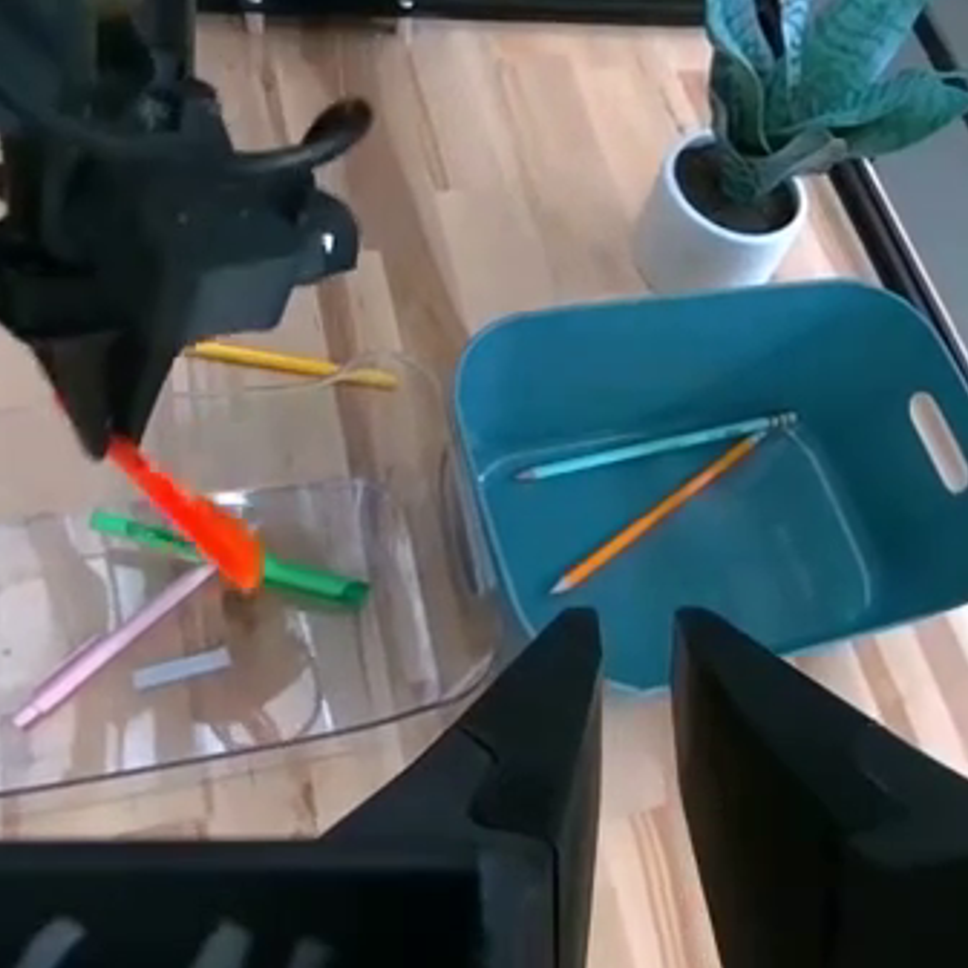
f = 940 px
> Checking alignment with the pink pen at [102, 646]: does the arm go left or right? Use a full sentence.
To line up with the pink pen at [102, 646], the gripper must shift left.
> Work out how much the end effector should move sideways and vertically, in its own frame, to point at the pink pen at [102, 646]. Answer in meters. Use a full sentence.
The gripper should go 0.231 meters to the left and 0.173 meters down.
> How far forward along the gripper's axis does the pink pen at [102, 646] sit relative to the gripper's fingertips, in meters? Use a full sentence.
The gripper's remaining advance to be level with the pink pen at [102, 646] is 0.295 meters.
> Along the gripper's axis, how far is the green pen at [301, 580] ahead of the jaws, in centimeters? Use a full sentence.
The gripper's remaining advance to be level with the green pen at [301, 580] is 33.9 centimeters.
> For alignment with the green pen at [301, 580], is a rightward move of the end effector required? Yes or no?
no
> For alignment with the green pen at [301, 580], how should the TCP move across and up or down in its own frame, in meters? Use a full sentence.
Move the gripper 0.145 meters to the left and 0.159 meters down.
